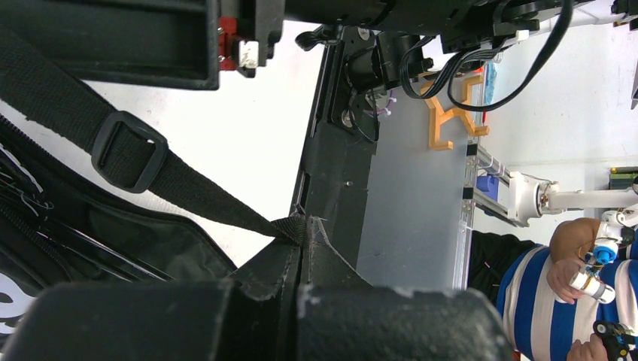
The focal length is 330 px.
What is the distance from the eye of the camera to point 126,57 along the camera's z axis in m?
0.110

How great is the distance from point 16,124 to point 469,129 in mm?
891

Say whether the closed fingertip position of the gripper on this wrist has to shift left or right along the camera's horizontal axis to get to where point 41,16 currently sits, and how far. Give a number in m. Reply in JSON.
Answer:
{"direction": "left", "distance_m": 0.079}

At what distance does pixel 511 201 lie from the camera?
39.78 inches

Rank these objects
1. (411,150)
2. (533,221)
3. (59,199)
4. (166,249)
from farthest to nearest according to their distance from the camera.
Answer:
1. (533,221)
2. (411,150)
3. (166,249)
4. (59,199)

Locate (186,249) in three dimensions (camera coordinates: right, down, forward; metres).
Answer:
(-0.145, 0.072, 0.362)

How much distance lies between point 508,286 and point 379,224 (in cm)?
62.4

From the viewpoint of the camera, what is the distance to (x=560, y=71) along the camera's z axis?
217.5 centimetres

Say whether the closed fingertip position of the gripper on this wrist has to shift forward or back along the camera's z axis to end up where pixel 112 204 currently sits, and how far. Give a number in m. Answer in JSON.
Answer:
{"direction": "forward", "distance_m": 0.163}

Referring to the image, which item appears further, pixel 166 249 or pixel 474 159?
pixel 474 159

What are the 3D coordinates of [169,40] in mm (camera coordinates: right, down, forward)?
(-50, -49, 110)

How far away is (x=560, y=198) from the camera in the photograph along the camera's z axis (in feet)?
3.201

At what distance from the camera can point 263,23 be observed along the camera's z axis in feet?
0.384

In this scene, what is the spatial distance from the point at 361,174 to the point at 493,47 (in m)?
0.374

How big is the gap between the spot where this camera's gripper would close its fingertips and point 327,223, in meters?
0.364

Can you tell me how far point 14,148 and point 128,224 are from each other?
0.109m

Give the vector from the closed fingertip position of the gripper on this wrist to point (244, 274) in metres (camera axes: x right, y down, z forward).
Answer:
(-0.013, 0.006, -0.068)

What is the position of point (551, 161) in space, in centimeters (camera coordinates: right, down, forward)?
(151.0, -15.0, 207.9)

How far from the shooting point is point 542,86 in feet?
7.279

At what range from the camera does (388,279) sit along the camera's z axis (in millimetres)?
614

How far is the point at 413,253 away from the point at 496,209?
16.75 inches

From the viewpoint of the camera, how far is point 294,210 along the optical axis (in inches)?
18.39

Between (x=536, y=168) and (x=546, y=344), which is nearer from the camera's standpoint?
(x=546, y=344)

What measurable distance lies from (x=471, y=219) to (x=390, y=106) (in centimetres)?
44.2

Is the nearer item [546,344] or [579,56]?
[546,344]

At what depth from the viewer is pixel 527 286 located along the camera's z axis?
0.917 m

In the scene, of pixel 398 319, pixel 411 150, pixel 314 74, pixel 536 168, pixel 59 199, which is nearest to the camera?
pixel 398 319
